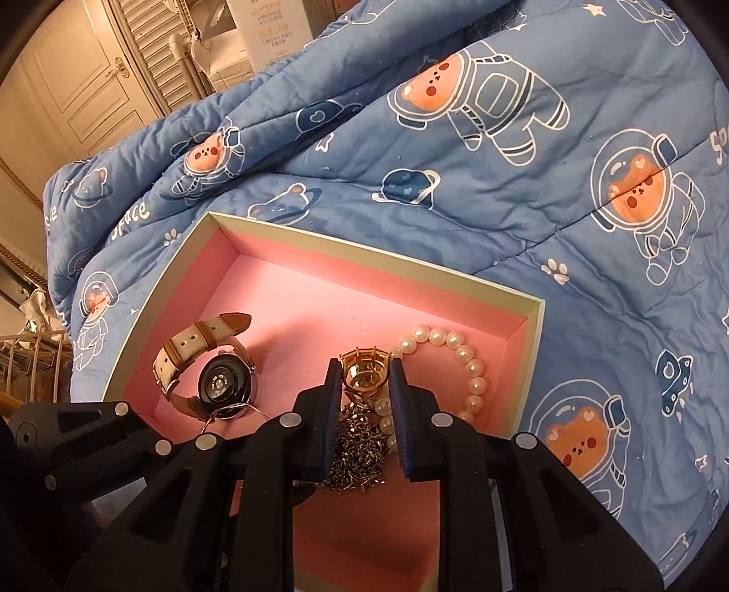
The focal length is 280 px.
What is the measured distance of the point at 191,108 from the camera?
0.658ft

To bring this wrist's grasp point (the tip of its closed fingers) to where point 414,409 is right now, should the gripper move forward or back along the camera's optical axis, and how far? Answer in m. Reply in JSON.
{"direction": "back", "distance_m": 0.042}

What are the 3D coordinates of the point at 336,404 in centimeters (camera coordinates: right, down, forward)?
(-1.0, 3.9, 9.4)

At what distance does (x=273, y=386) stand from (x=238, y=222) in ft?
0.325

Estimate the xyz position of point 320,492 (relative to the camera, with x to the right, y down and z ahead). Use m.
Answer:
(-0.022, 0.103, 0.118)

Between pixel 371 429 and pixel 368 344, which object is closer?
pixel 371 429

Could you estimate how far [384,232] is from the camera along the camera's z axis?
0.605 ft

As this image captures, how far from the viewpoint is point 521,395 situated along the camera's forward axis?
0.085m

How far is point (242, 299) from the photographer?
0.179 m

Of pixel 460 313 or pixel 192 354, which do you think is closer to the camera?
pixel 192 354

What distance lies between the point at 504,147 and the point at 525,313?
9.8cm

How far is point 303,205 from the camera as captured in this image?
208mm

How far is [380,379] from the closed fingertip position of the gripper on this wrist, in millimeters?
8

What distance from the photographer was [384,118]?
16.3 centimetres

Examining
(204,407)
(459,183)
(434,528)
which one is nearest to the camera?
(434,528)

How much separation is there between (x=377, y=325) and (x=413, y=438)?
3.40 inches

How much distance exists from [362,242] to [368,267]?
0.051 meters

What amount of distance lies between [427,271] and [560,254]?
0.106 meters

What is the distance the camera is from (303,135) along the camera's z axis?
20.5 cm

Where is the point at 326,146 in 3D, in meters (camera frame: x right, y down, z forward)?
(-0.029, -0.117, 0.199)

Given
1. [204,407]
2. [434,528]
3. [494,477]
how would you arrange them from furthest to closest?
[204,407], [434,528], [494,477]

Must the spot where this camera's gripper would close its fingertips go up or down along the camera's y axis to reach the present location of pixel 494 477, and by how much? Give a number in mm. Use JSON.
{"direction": "down", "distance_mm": 17}

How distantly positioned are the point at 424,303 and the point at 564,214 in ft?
0.363

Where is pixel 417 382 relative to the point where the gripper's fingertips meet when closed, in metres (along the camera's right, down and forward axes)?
(0.027, 0.010, 0.009)

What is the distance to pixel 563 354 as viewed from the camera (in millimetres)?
128

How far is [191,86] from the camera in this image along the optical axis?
0.735 metres

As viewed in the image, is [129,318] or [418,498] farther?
[129,318]
